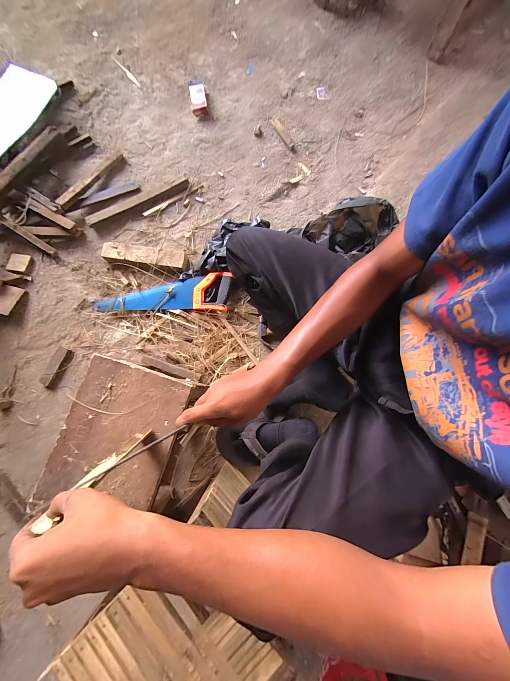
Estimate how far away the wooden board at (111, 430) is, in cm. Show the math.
Endpoints: (92, 355), (37, 513)
Physical span ≈ 33.1 cm
Apparent span = √((92 - 37)² + (513 - 355)²) = 167 px
Focal length ≈ 260 px
Depth = focal length · physical span / apparent span = 260 · 33.1 / 167 = 51.5 cm
